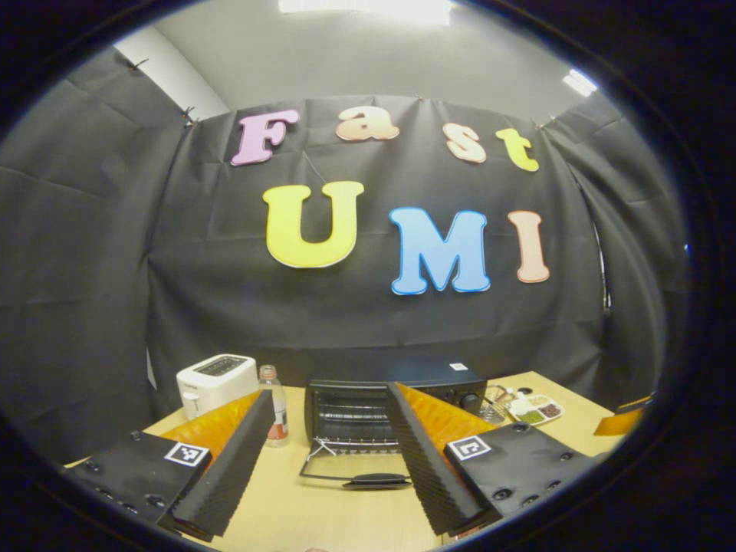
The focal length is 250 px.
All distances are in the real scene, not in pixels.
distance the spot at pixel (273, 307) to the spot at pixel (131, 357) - 61 cm
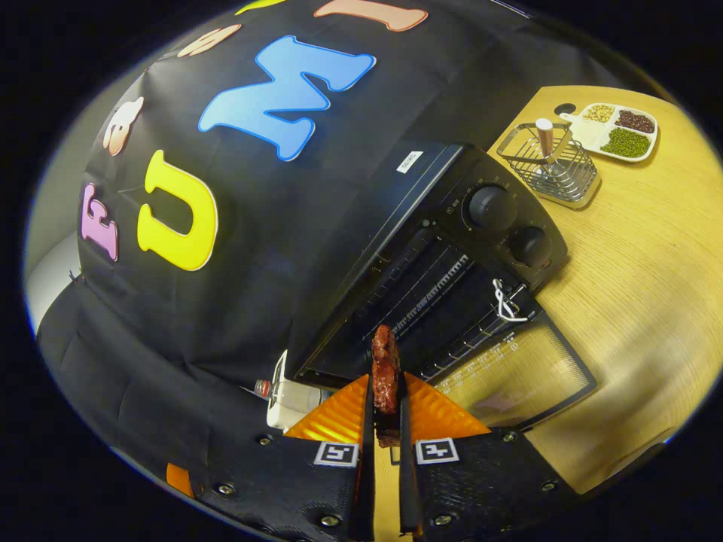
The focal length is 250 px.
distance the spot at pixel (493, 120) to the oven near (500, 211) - 40 cm
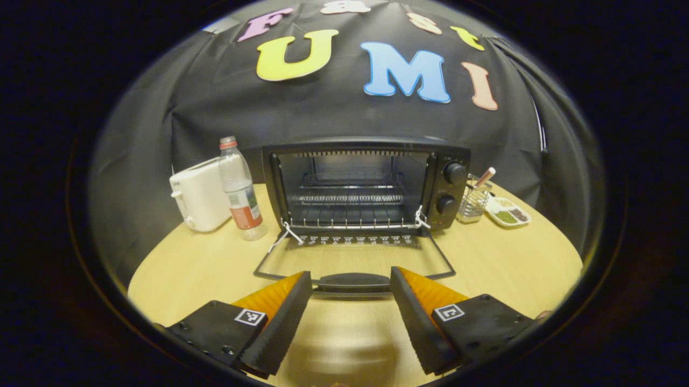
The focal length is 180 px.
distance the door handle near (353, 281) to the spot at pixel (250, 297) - 17 cm
